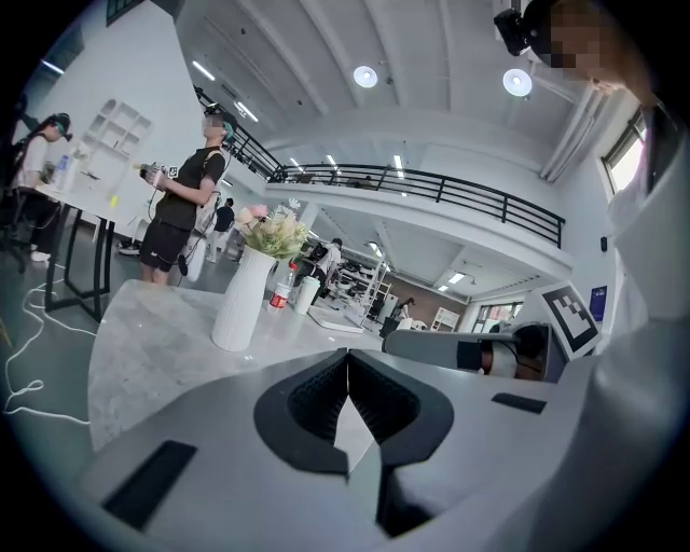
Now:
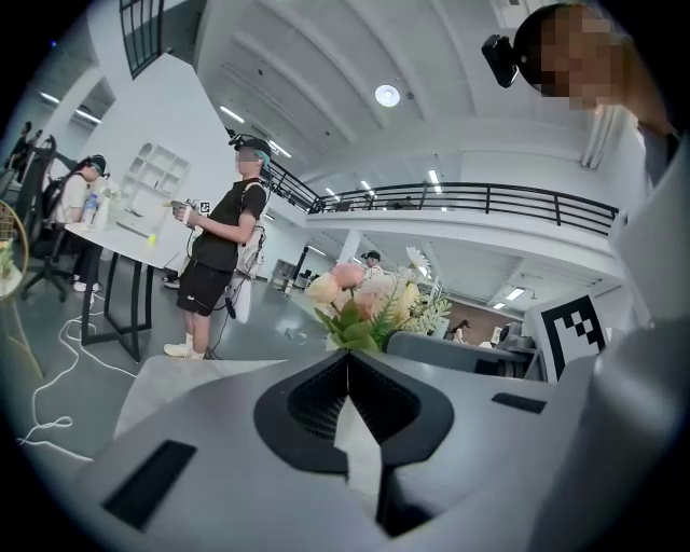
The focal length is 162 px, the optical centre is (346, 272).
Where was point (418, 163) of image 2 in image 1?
[386, 146]
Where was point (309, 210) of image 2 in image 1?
[270, 179]
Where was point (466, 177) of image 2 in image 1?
[427, 167]
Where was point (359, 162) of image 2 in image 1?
[327, 136]
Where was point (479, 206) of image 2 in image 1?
[435, 196]
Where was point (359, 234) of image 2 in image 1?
[317, 208]
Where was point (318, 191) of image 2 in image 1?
[281, 160]
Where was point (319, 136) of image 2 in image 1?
[291, 104]
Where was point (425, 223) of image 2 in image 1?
[383, 205]
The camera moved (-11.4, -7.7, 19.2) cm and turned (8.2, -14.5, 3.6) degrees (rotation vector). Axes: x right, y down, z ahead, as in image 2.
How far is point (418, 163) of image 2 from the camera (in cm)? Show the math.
Match in image 1: (386, 146)
Lens distortion: too large to triangulate
Depth ~ 517.9 cm
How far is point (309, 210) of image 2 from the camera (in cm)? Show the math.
Match in image 1: (270, 179)
Lens distortion: too large to triangulate
Depth ~ 579.4 cm
